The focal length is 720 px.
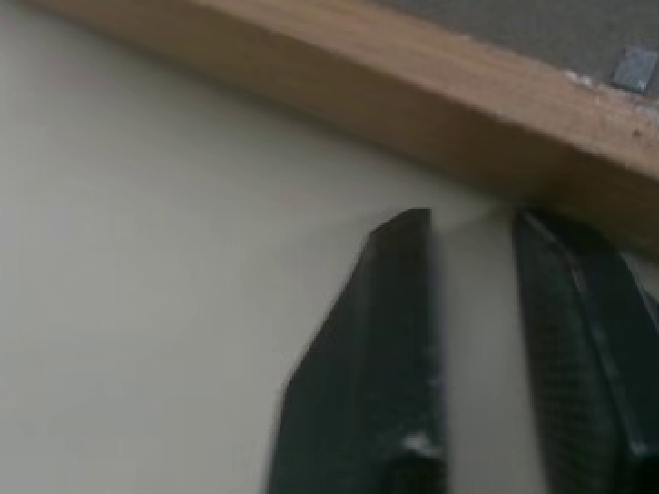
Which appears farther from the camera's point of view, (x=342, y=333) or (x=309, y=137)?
(x=309, y=137)

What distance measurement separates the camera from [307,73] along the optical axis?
0.309 feet

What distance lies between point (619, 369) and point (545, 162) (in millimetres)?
29

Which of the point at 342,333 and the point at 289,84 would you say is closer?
the point at 342,333

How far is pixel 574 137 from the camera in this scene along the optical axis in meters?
0.079

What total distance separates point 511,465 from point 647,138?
0.137 ft

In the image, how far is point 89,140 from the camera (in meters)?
0.116

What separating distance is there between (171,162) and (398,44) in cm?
4.3

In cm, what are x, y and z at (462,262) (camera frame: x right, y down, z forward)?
(1.9, 0.2, 10.0)

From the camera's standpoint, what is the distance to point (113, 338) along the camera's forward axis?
104 mm

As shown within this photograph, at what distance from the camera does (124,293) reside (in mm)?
106

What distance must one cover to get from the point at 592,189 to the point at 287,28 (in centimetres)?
4.3

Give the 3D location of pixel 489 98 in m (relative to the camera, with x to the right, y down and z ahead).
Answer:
(0.019, -0.018, 0.082)

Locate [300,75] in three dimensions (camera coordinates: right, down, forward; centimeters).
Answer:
(-0.4, -2.3, 9.6)

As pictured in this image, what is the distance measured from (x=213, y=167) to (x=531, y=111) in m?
0.051

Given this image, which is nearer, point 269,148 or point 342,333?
point 342,333

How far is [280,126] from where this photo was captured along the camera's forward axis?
0.112 meters

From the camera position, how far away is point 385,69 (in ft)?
0.282

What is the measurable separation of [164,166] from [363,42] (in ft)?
0.134

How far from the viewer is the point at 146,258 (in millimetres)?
107

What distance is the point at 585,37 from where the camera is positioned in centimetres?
8.9
